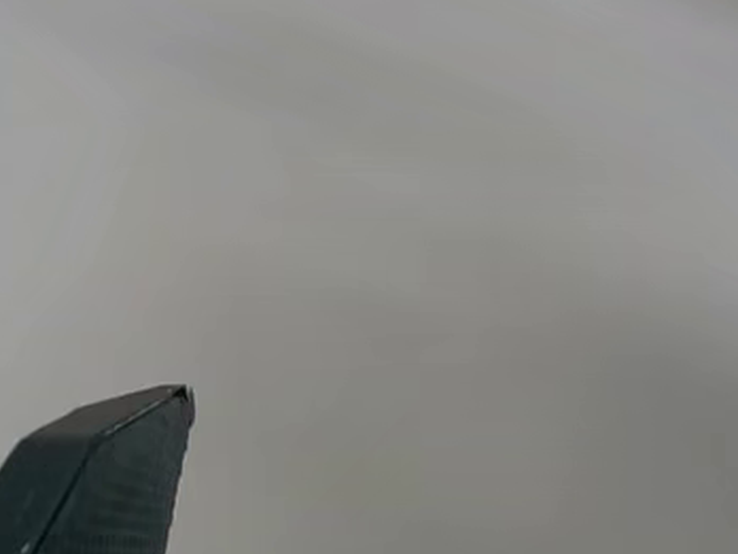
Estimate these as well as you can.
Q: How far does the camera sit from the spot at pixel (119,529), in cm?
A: 7.7cm from the camera.
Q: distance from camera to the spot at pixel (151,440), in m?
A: It's about 0.088m away.
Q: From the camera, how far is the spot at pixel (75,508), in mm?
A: Close to 67mm.
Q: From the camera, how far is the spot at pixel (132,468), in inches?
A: That's 3.2in.
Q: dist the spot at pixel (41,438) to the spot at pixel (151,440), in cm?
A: approx 1.6cm
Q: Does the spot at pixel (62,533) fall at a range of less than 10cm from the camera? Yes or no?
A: yes
